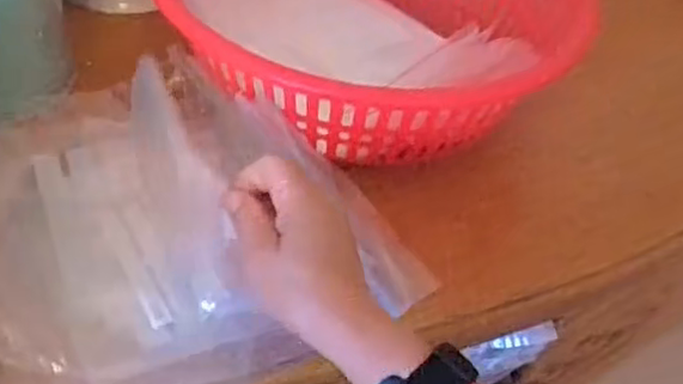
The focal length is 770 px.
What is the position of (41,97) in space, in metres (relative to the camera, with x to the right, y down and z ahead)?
(-0.241, -0.076, 0.604)

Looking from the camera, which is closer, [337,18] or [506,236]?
[506,236]

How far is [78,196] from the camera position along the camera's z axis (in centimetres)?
55.5

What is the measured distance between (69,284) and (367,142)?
224 mm

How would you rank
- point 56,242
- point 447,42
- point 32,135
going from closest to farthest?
point 56,242, point 32,135, point 447,42

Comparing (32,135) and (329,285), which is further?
(32,135)

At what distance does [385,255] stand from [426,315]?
48 mm

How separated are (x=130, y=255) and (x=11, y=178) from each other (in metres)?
0.11

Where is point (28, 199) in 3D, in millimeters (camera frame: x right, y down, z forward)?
(-225, 5, 542)

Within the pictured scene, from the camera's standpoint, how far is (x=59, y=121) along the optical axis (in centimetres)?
59.0

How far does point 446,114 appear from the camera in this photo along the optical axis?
0.53 metres

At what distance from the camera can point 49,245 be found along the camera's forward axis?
0.52 meters

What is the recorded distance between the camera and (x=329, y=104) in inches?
20.71

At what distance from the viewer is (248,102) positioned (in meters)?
0.54

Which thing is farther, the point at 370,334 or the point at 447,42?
the point at 447,42

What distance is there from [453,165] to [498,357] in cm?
20.9

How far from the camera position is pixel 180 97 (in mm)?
608

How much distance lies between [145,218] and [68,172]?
0.256 feet

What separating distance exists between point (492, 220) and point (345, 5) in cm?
25.2

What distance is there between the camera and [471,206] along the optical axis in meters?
0.60

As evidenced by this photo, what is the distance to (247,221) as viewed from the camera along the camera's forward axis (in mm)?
440

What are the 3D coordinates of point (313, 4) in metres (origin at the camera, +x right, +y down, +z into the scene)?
(-0.025, -0.169, 0.689)

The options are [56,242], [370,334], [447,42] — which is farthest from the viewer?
[447,42]
